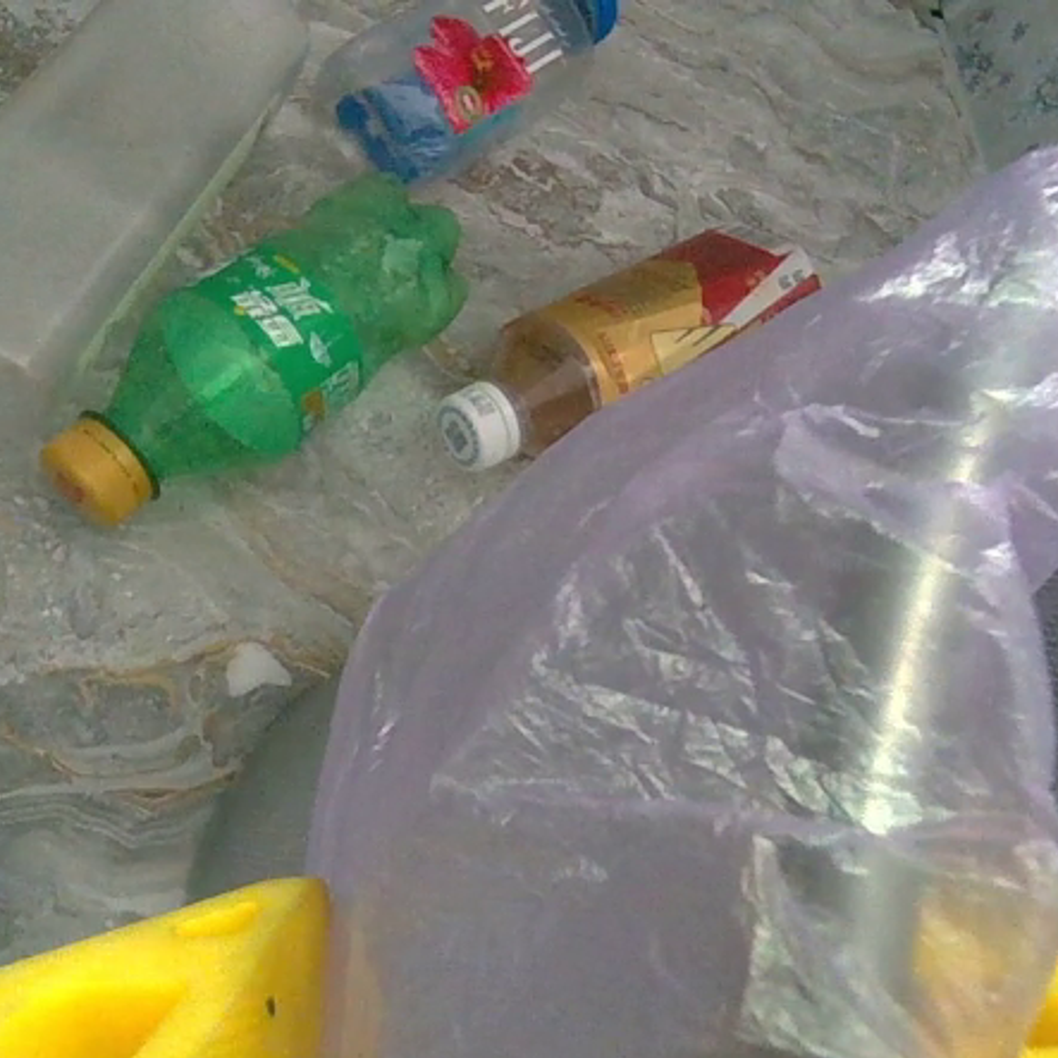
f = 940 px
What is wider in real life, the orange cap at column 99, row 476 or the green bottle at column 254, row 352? green bottle
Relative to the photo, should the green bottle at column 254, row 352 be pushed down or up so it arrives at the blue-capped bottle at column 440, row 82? up
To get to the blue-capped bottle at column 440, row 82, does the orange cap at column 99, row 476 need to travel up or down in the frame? up
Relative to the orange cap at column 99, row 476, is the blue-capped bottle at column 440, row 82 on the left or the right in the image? right
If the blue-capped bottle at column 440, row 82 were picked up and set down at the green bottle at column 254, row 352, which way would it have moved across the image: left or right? left
